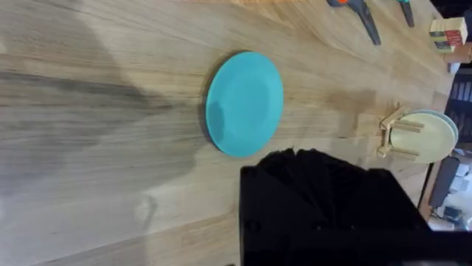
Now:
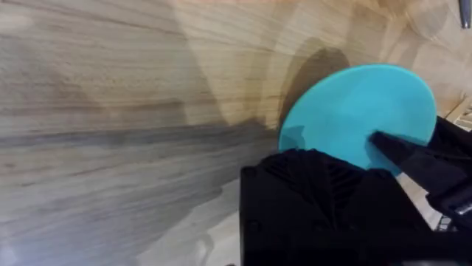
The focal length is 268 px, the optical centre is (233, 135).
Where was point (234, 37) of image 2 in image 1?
[155, 27]
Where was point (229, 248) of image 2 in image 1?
[167, 199]
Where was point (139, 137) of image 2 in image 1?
[84, 87]
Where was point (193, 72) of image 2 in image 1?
[124, 47]
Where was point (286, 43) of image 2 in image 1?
[199, 37]
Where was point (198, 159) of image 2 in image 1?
[132, 112]
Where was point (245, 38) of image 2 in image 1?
[163, 29]
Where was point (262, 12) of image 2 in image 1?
[175, 13]
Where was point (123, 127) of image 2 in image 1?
[72, 78]
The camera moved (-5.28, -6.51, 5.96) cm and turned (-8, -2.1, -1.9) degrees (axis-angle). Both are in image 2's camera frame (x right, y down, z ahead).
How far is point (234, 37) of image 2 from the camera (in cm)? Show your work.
Same point in image 1: (155, 27)
Lens distortion: small
Corrected for the turn = (155, 27) rotated by (8, 2.1, 1.9) degrees = (165, -21)
Shift in x = 165 - 234 = -69 px
Pixels from centre = 165 - 233 = -68 px
Depth = (focal length * move right - pixels from centre * move ahead) / shift = (268 * (-5.28) - (-68) * 5.96) / (-69) = (-1415.04 - (-405.28)) / (-69) = -1009.76 / (-69) = 14.6 cm
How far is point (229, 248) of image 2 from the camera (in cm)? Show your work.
Same point in image 1: (167, 199)
Lens distortion: small
Corrected for the turn = (167, 199) rotated by (8, 2.1, 1.9) degrees = (177, 158)
Shift in y = 158 - 248 = -90 px
Pixels from centre = 158 - 135 = 23 px
Depth = (focal length * move down - pixels from centre * move ahead) / shift = (268 * (-6.51) - 23 * 5.96) / (-90) = (-1744.68 - 137.08) / (-90) = -1881.76 / (-90) = 20.9 cm
